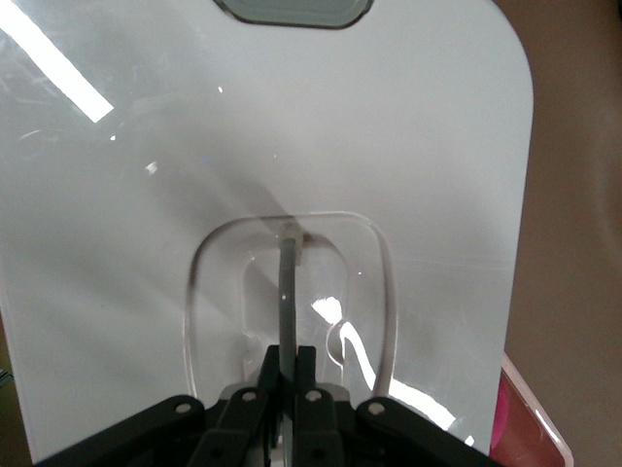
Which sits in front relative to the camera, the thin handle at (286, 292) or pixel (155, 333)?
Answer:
The thin handle at (286, 292)
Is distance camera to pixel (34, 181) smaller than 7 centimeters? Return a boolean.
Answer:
False
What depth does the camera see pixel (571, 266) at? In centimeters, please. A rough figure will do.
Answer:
55 centimeters
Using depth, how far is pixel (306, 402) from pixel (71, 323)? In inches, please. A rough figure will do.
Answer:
4 inches
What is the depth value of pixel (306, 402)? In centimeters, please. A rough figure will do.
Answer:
11 centimeters
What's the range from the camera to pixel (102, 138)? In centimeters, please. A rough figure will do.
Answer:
14 centimeters
